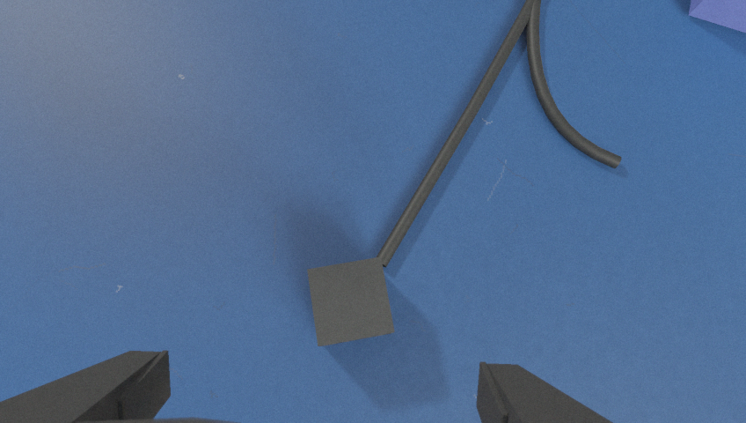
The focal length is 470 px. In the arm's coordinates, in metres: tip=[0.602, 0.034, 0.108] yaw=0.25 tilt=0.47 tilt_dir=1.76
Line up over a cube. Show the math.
Cube: at (350, 301)
Going straight down, the gripper lands at: (335, 366)
Gap right in the picture ≈ 0.004 m
Gap up in the picture ≈ 0.021 m
Picture right, in the arm's axes = (cos(yaw), sin(yaw)) = (cos(0.25), sin(0.25)) = (0.969, 0.247)
Picture up, in the arm's axes = (-sin(yaw), cos(yaw)) = (-0.247, 0.969)
Move = gap right × picture right + gap up × picture up = 0.004 × (0.969, 0.247) + 0.021 × (-0.247, 0.969) = (-0.001, 0.021) m
New position = tip + move = (0.602, 0.034) + (-0.001, 0.021) = (0.601, 0.055) m
Length of the move = √((-0.001)² + 0.021²) = 0.021 m
Lined up before moving (within 0.02 m)? 0.021 ≥ 0.02, so no
